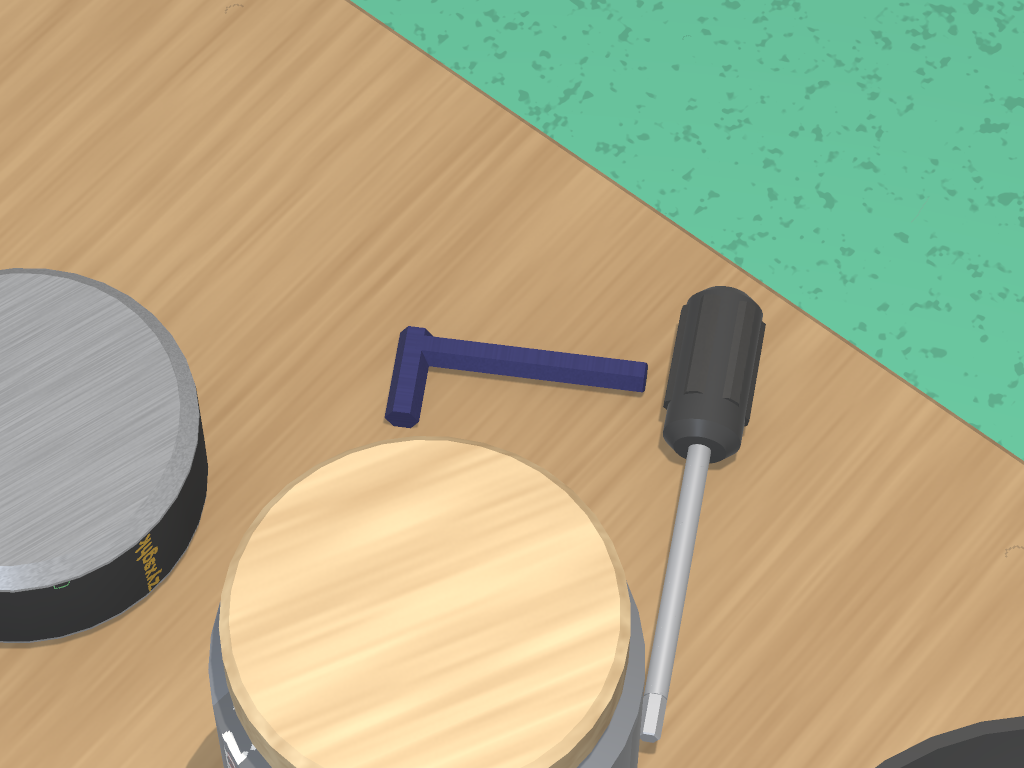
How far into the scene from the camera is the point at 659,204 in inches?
65.05

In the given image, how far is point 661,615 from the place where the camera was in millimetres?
763

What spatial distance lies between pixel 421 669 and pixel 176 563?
0.17 metres

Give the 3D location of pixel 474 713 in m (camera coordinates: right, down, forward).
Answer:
(-0.007, 0.060, 0.611)

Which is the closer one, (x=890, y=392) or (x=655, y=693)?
(x=655, y=693)

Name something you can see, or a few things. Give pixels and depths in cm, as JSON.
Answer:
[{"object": "hex key", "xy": [497, 362], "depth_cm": 80.3}]

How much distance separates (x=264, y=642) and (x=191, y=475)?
15.0cm

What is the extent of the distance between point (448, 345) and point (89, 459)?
0.318ft

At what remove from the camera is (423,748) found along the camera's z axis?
0.61m

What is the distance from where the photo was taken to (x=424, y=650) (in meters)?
0.62

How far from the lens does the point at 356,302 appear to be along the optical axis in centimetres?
81.9

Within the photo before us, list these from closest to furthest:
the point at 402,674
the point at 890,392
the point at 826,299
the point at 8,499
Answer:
the point at 402,674 → the point at 8,499 → the point at 890,392 → the point at 826,299

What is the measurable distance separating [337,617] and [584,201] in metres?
0.24

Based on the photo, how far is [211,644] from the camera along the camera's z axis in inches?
25.20

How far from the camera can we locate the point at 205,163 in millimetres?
840

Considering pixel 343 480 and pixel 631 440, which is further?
pixel 631 440

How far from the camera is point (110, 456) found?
29.83 inches

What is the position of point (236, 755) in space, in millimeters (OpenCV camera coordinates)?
(-52, 70, 628)
